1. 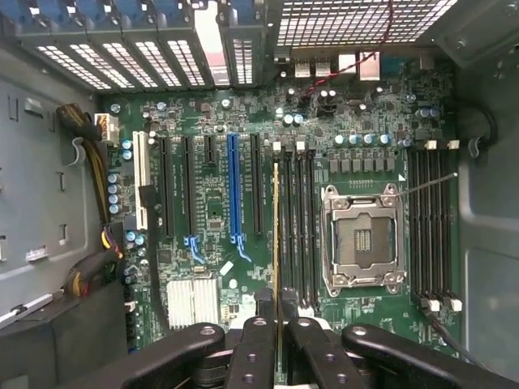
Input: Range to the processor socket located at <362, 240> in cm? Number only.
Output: 29.5
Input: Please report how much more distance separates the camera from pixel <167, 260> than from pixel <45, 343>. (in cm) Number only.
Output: 12.0
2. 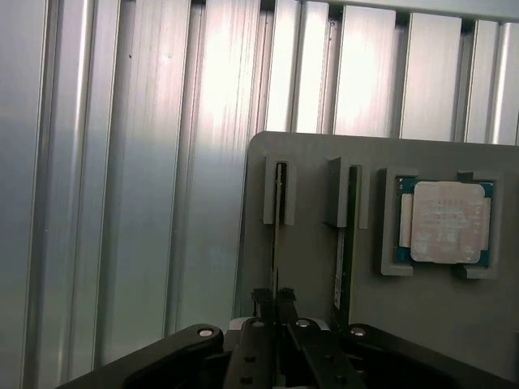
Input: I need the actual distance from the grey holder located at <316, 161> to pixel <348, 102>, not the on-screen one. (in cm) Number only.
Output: 4.2
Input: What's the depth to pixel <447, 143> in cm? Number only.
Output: 17.8
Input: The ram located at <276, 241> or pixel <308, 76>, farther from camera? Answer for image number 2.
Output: pixel <308, 76>
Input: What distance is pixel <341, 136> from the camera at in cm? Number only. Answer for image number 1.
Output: 28.7
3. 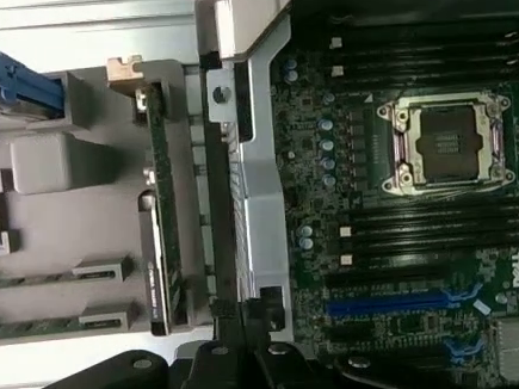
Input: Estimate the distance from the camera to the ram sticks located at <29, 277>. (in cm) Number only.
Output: 34.8
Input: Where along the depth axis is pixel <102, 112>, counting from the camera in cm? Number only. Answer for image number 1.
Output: 29.1
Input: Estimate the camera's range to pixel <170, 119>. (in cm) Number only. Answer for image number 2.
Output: 18.0
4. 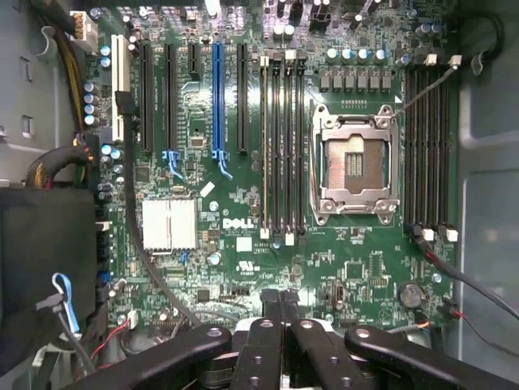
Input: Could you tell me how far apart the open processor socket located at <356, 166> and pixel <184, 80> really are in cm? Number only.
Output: 16.5
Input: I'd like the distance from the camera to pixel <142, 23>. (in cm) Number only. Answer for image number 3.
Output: 35.4
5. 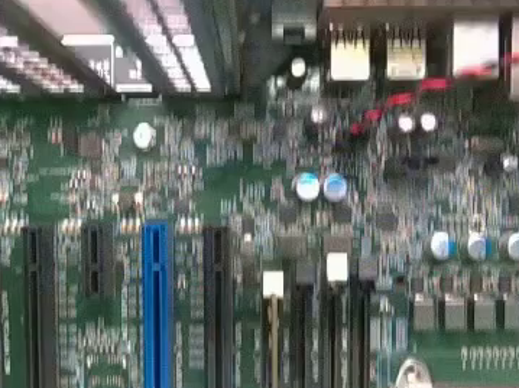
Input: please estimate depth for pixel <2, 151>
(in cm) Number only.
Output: 19.9
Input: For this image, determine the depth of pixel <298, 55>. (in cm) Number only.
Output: 19.1
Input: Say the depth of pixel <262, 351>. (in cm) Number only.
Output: 19.6
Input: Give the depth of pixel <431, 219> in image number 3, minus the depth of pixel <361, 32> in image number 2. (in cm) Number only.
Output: 18.6
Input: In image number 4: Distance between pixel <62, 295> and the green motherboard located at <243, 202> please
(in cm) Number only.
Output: 14.8
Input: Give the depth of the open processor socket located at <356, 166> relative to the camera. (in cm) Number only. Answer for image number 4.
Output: 27.5
